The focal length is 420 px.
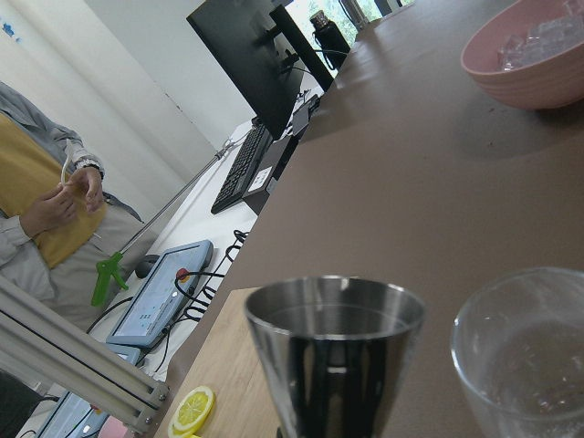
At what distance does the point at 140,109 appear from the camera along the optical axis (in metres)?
2.352

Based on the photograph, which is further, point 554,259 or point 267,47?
point 267,47

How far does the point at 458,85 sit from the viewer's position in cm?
71.9

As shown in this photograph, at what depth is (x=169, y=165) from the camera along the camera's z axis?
2.580 meters

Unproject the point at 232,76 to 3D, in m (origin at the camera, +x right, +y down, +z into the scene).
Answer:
(-0.126, -0.305, 0.890)

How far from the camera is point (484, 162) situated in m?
0.542

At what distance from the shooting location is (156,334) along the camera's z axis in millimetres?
914

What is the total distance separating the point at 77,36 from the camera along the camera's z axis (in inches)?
84.44

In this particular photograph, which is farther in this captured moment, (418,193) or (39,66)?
(39,66)

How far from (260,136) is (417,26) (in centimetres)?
59.3

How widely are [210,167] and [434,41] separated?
91.1cm

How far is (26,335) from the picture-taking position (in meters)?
0.485

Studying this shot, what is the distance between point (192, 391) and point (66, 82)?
2307 mm

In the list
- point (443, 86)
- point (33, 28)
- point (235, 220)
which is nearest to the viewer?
point (443, 86)

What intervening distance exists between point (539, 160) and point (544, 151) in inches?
0.60

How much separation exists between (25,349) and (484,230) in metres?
0.535

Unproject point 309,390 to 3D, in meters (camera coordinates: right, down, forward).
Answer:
(0.007, 0.068, 0.171)

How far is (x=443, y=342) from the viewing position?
0.401 metres

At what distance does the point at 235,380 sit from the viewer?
513 mm

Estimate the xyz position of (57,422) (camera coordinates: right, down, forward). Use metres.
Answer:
(-0.507, 0.434, 0.909)

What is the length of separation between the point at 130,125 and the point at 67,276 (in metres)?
1.449

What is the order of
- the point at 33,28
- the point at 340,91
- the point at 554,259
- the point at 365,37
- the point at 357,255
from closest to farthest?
1. the point at 554,259
2. the point at 357,255
3. the point at 340,91
4. the point at 365,37
5. the point at 33,28
